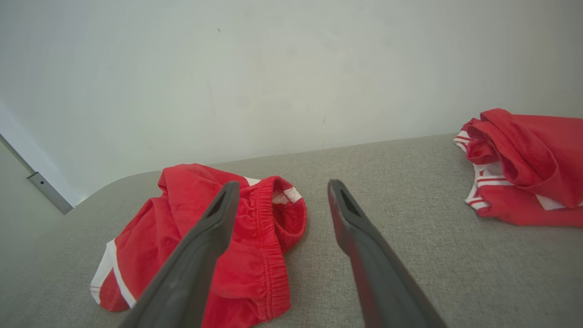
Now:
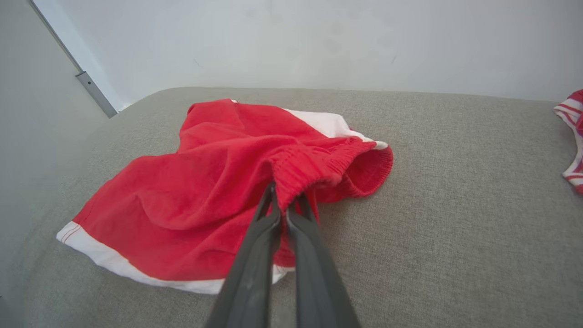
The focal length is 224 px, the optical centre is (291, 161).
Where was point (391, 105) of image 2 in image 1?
[321, 163]
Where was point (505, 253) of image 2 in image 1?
[425, 293]
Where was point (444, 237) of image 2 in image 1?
hidden
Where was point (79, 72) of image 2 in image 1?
[31, 173]
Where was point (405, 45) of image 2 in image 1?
[330, 108]
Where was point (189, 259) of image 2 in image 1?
out of view
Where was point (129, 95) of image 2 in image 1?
[85, 189]
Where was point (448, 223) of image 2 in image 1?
hidden
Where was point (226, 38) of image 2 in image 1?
[176, 124]
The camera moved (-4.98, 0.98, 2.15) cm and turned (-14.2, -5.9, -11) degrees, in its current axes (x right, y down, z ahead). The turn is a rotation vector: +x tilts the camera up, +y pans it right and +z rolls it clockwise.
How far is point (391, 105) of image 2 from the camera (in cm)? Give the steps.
In image 1: (321, 163)
Lens distortion: small
Corrected for the turn = (321, 163) rotated by (14.2, 5.9, 11) degrees = (350, 115)
Disparity in x = 350 - 391 = -41 px
Pixels from centre = 350 - 291 = 59 px
Depth = (focal length · move right - pixels from centre · move ahead) / disparity = (224 · (-4.98) - 59 · 2.15) / (-41) = (-1115.52 - 126.85) / (-41) = -1242.37 / (-41) = 30.3 cm
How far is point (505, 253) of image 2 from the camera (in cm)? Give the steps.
In image 1: (425, 293)
Lens distortion: too large to triangulate
Depth by eye ≈ 14.7 cm
